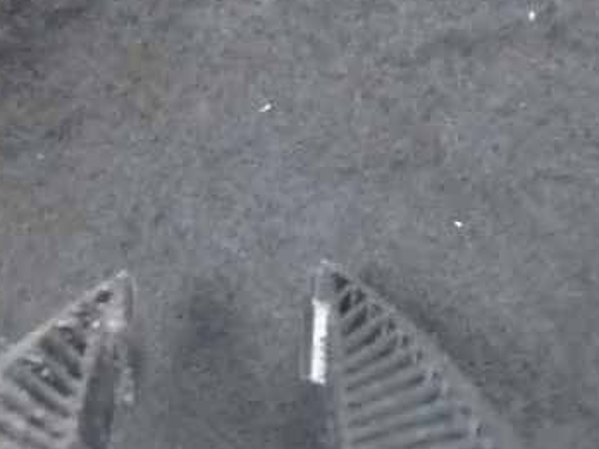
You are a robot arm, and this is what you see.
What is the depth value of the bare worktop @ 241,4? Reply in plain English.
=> About 0.135 m from the camera.
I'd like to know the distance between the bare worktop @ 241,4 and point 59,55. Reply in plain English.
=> Approximately 0.033 m.
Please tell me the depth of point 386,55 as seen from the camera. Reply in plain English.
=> Maybe 0.139 m.
